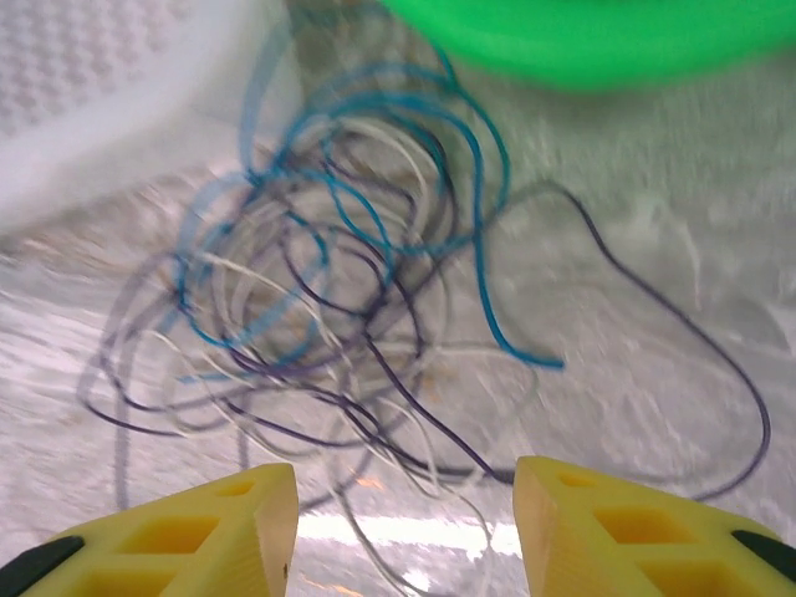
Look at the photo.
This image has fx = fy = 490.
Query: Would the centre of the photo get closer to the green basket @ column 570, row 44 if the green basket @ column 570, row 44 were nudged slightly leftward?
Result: yes
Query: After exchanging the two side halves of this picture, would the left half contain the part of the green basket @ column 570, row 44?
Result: yes
